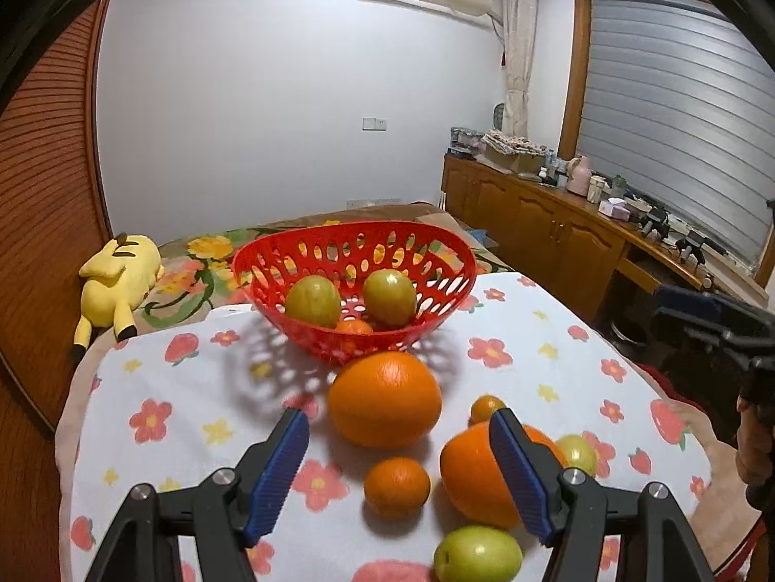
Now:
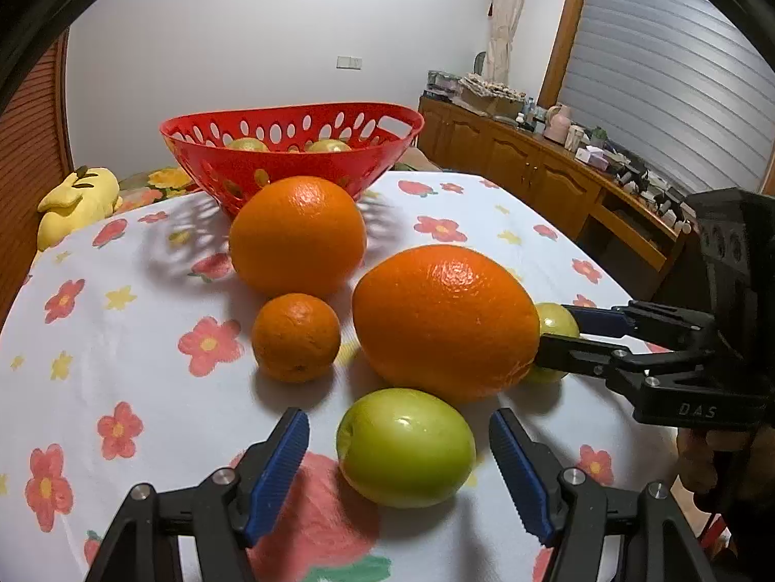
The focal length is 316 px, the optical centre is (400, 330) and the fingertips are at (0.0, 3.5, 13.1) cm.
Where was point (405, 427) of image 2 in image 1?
[481, 555]
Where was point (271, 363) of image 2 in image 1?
[384, 511]
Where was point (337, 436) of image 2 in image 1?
[436, 558]
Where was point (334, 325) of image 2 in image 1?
[426, 481]
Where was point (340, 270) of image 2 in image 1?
[421, 430]
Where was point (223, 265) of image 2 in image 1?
[312, 405]
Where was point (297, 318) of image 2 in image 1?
[403, 483]
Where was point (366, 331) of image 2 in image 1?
[450, 484]
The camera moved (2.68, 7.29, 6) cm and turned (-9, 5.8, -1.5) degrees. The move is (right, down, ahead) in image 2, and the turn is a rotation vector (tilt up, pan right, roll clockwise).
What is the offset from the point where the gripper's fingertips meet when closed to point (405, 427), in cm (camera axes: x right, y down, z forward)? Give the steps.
In image 1: (481, 555)
Lens distortion: too large to triangulate
Estimated depth ≈ 10.5 cm
Right of the camera = (x - centre x) × depth / focal length = (405 - 400) × 10.5 / 316 = 0.2 cm
Down from the camera = (y - centre y) × depth / focal length = (427 - 330) × 10.5 / 316 = 3.2 cm
From the fingertips = (right, down, depth) - fingertips = (0.2, 3.2, 10.5) - (0.0, 3.5, 13.1) = (0.2, -0.3, -2.6) cm
Is that point where the fingertips would close? yes
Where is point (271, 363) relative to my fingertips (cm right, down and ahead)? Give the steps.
In image 1: (384, 511)
Lens distortion: too large to triangulate
Estimated depth ≈ 13.7 cm
Right of the camera ≈ -6.0 cm
Down from the camera ≈ 1.5 cm
From the fingertips = (right, down, depth) - fingertips = (-6.0, 1.5, 13.7) - (0.0, 3.5, 13.1) = (-6.0, -2.0, 0.6) cm
Is that point where the fingertips would close? no
